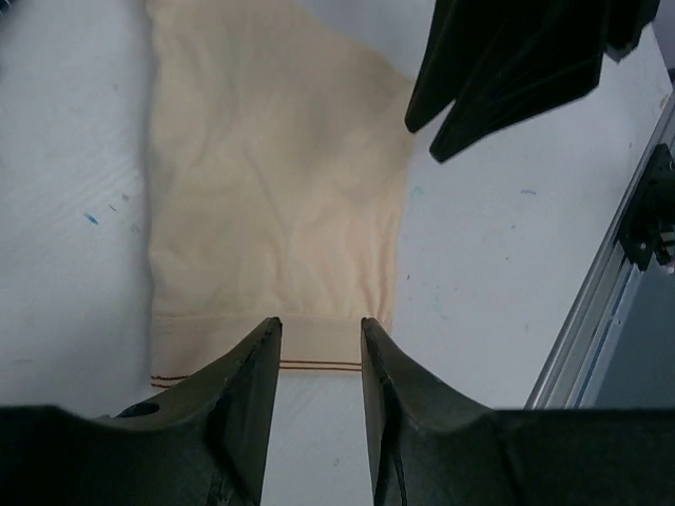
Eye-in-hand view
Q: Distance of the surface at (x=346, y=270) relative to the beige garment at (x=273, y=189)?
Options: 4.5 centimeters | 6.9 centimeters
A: 6.9 centimeters
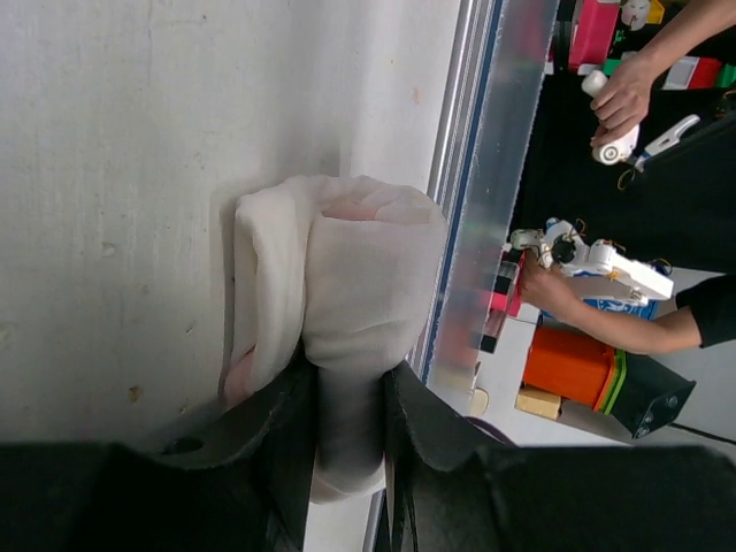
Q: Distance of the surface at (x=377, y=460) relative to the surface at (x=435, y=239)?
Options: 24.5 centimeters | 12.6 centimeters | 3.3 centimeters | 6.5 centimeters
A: 6.5 centimeters
